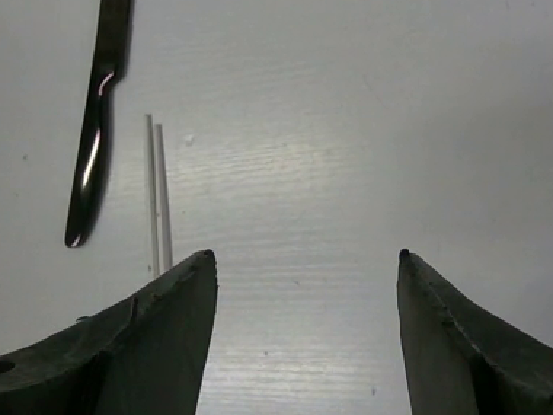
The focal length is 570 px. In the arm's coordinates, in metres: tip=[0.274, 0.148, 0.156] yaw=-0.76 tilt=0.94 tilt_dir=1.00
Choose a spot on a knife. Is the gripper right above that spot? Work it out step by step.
Knife: pixel (111, 53)
Going straight down, the gripper lands at: (388, 245)
Gap right in the image ≈ -0.158 m
Gap up in the image ≈ 0.108 m
Image right, in the arm's axes = (cos(yaw), sin(yaw)) = (cos(-0.76), sin(-0.76)) = (0.725, -0.689)
Image up, in the arm's axes = (-sin(yaw), cos(yaw)) = (0.689, 0.725)
Move = gap right × image right + gap up × image up = -0.158 × (0.725, -0.689) + 0.108 × (0.689, 0.725) = (-0.040, 0.187) m
New position = tip + move = (0.274, 0.148) + (-0.040, 0.187) = (0.234, 0.335) m
Distance to move = √((-0.040)² + 0.187²) = 0.191 m
Lined up (within 0.02 m)? 0.191 ≥ 0.02, so no
